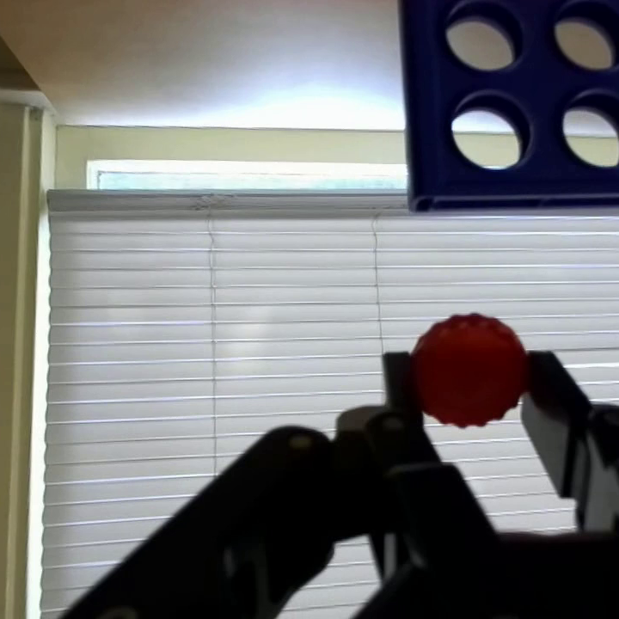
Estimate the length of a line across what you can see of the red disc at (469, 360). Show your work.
True span ≈ 2.8 cm
Edges: (465, 315), (475, 424)
Span in pixels = sqrt((475 - 465)^2 + (424 - 315)^2) = 109 px
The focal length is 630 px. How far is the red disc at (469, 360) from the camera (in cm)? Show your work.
Distance = focal length * true span / span in pixels = 630 * 2.8 / 109 = 16.2 cm
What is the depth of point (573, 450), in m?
0.133
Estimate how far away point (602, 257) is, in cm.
80.2
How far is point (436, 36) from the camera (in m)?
0.196
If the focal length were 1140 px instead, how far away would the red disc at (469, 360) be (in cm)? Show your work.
Distance = focal length * true span / span in pixels = 1140 * 2.8 / 109 = 29.3 cm
